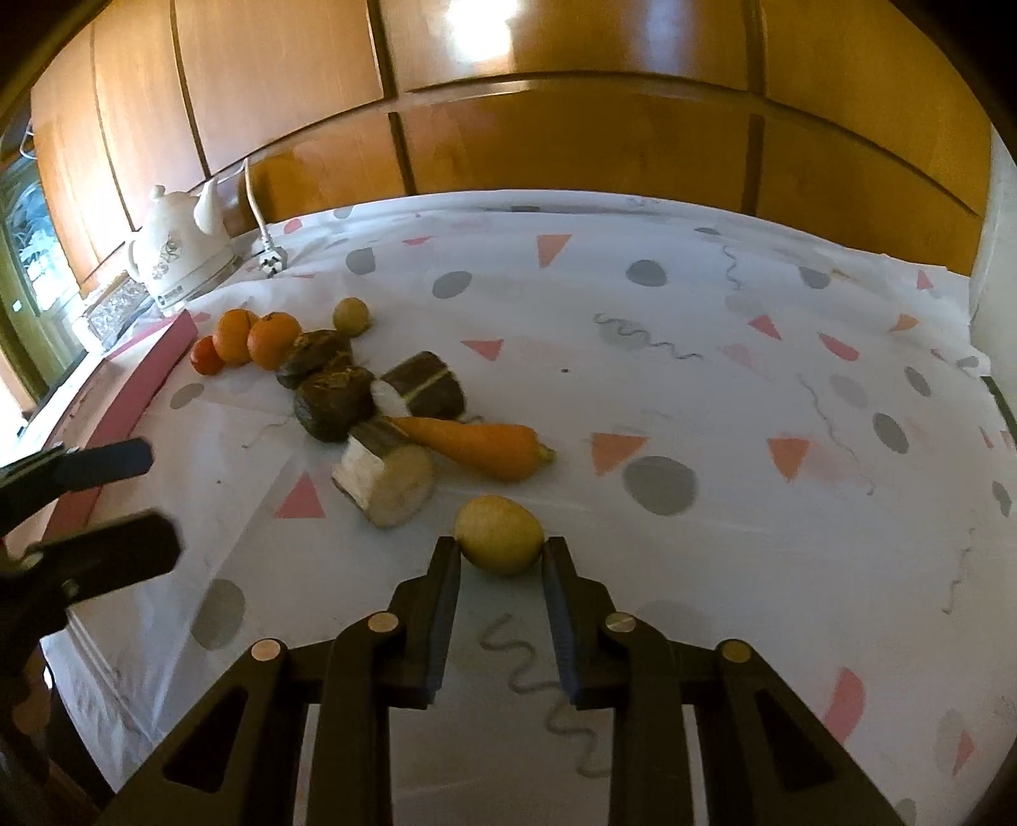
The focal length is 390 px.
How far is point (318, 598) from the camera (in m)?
0.121
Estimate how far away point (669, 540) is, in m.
0.124
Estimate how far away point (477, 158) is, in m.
0.343
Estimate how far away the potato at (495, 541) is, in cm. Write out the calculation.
Actual size ≈ 2.3 cm
Edge pixels: (484, 570), (512, 501)
Apparent size = √((512 - 484)² + (570 - 501)²) = 74 px
Distance = focal length · actual size / apparent size = 390 · 2.3 / 74 = 12.1 cm
